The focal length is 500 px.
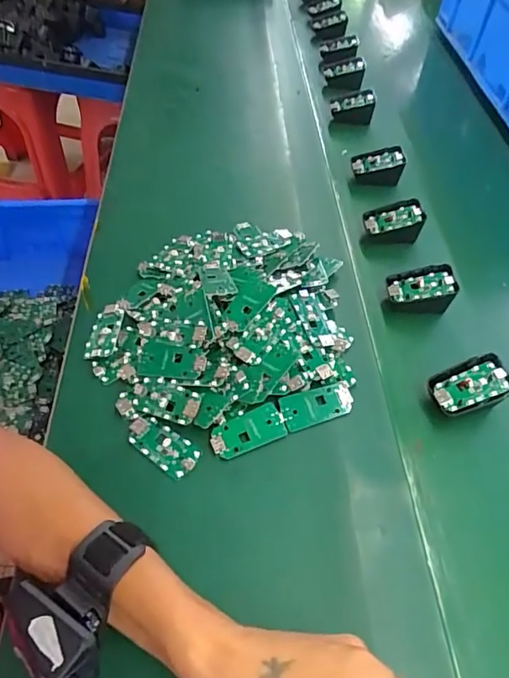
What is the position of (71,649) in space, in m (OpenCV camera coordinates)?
(-0.098, 0.166, 0.267)

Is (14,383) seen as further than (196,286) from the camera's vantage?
Yes

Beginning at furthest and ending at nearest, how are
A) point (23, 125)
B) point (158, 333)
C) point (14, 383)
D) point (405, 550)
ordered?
point (23, 125), point (14, 383), point (158, 333), point (405, 550)

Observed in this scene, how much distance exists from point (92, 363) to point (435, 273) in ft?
1.18

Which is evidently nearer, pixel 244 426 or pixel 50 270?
pixel 244 426

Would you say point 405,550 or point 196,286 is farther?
point 196,286

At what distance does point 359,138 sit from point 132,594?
70.7 cm

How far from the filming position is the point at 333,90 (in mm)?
860

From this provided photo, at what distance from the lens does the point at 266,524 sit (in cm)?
38.6

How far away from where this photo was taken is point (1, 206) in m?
1.00

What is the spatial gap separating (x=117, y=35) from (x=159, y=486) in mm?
1523

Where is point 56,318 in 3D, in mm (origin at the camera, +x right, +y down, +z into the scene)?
(-366, -38, 926)

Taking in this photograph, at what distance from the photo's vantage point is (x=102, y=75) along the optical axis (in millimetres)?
1244

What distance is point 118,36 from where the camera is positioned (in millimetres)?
1480

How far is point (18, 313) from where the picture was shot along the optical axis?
939mm

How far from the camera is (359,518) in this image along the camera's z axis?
38.2 centimetres

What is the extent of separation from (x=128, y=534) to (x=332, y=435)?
189 mm

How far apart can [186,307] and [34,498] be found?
220mm

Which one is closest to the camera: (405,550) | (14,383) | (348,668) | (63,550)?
(348,668)

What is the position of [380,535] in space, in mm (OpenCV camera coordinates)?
(95, 148, 376)

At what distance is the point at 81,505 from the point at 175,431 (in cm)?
10.8

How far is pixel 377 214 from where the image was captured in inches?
23.69

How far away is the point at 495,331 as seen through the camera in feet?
1.84
